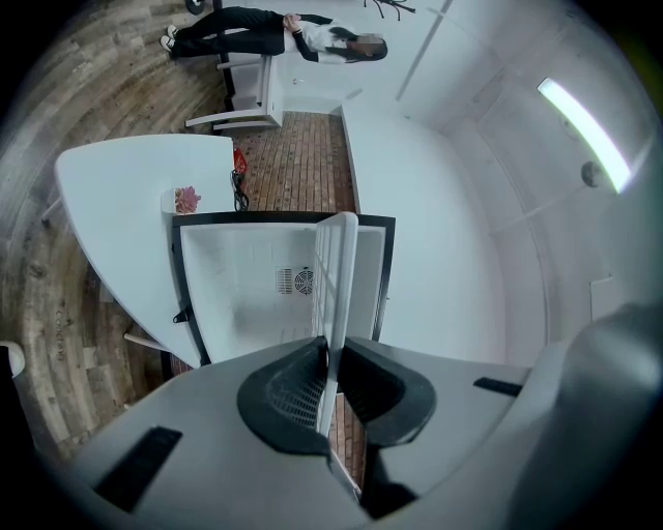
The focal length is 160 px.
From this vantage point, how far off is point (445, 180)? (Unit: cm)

137 centimeters

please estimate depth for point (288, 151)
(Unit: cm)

126 centimeters

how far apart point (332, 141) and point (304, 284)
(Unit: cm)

162 centimeters

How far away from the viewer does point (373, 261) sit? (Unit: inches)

13 inches

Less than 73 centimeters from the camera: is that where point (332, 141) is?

nope

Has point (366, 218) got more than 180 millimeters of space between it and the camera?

yep

